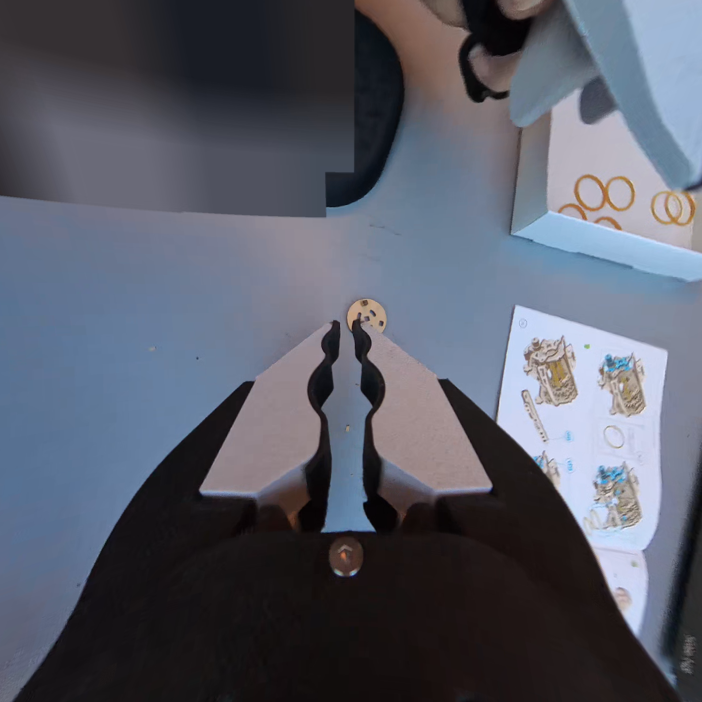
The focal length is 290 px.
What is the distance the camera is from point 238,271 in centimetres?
17.9

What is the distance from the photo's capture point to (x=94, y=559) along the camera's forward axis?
0.517ft

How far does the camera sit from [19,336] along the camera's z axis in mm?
156

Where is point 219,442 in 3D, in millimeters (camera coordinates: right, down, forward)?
(-34, 23, 75)

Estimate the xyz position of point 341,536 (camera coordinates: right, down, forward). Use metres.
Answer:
(-0.002, 0.034, 0.053)

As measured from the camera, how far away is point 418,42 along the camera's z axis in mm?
208

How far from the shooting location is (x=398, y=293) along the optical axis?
0.197 m

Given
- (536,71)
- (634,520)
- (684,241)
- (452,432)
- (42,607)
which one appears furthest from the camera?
(684,241)

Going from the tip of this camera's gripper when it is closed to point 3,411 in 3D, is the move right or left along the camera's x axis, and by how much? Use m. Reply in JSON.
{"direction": "left", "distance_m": 0.179}

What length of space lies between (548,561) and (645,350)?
27.1cm

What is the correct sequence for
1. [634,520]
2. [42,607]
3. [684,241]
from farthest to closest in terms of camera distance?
[684,241] > [634,520] > [42,607]

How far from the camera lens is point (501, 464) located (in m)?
0.070

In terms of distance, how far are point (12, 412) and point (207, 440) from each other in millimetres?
160

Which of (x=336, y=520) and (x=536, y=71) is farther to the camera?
(x=336, y=520)

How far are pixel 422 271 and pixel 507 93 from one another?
0.102m

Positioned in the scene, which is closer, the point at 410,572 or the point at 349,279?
the point at 410,572

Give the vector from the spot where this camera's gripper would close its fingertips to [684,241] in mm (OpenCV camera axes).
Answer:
(277, -77, 90)

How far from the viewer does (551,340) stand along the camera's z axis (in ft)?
0.713

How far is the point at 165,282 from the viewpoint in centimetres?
17.0

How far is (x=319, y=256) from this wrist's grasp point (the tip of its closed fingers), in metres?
0.062

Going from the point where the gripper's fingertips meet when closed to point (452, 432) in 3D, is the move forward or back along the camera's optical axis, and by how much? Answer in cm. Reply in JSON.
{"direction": "back", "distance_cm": 7.5}

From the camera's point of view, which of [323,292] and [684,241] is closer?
[323,292]

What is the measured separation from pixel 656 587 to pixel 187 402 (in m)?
0.365

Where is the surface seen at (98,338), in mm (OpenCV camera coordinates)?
(-140, -7, 163)

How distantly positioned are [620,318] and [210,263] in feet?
0.988

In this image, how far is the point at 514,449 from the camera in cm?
7.3

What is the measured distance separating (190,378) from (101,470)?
0.215 ft
